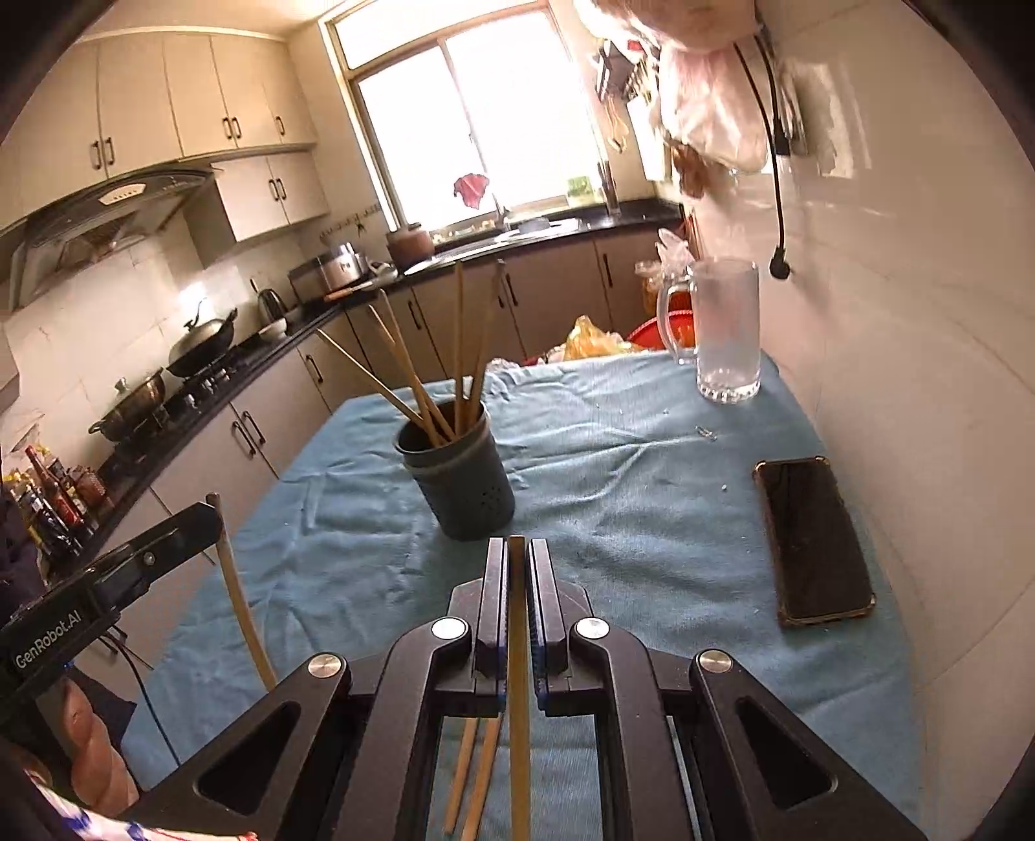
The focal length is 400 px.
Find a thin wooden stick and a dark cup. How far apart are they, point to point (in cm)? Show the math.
Thin wooden stick: pixel (469, 742), depth: about 19.8 cm
Dark cup: pixel (461, 477), depth: about 31.1 cm
Difference across the image: about 16.2 cm
Depth difference = 31.1 - 19.8 = 11.3 cm
Straight-line distance = sqrt(difference across the image^2 + depth difference^2) = sqrt(16.2^2 + 11.3^2) = 19.8 cm
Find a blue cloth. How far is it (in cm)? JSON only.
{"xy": [648, 515], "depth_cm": 31.6}
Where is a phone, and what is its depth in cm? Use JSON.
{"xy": [817, 553], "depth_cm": 22.1}
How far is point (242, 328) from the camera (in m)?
1.574
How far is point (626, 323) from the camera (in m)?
1.425
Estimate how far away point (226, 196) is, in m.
1.105
